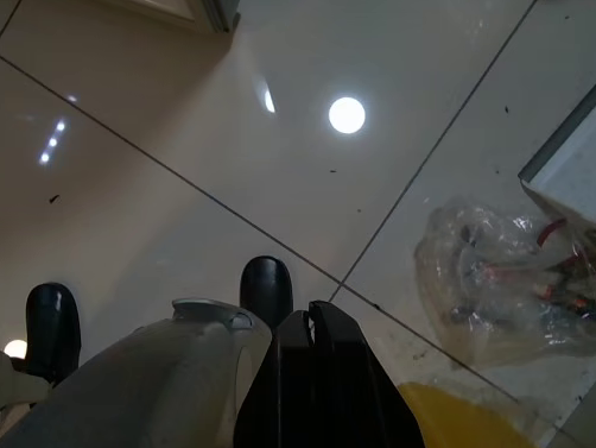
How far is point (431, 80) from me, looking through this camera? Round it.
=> It's 64 cm away.
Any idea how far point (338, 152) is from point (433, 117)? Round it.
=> Roughly 13 cm in a straight line.
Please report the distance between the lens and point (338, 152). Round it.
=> Roughly 64 cm from the viewpoint.
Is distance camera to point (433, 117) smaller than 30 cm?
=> No
